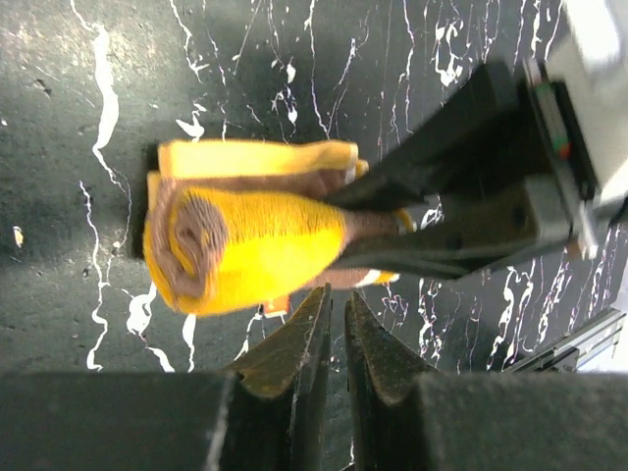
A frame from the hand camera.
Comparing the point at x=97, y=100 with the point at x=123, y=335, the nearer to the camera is the point at x=97, y=100.
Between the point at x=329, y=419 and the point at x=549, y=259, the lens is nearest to the point at x=329, y=419.
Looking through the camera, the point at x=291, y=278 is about 19 centimeters away.
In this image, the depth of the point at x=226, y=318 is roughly 25 centimeters.
